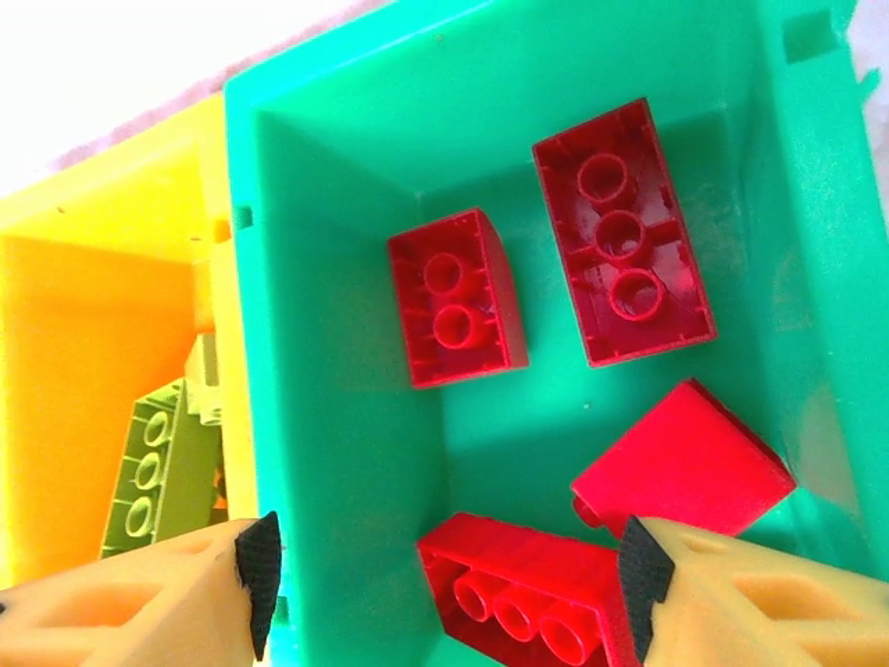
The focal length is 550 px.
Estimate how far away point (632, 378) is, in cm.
16.0
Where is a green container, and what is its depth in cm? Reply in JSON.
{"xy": [399, 121], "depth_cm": 14.5}
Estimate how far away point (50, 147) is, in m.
0.310
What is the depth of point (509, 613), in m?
0.144
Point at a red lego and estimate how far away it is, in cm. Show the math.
Location: (618, 225)
Endpoints: (588, 121), (654, 352)
Size in the image = √((654 - 588)² + (352 - 121)²) = 240 px
True size ≈ 6.5 cm
Depth = focal length × true size / size in the image = 550 × 6.5 / 240 = 14.9 cm
